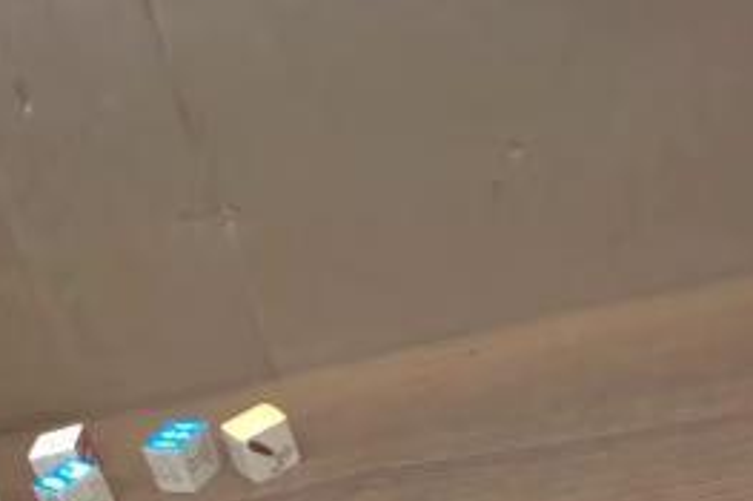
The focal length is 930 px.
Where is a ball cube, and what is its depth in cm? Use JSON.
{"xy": [178, 448], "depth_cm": 52.7}
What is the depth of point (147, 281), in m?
0.64
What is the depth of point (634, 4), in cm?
53.3
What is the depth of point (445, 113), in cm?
57.0
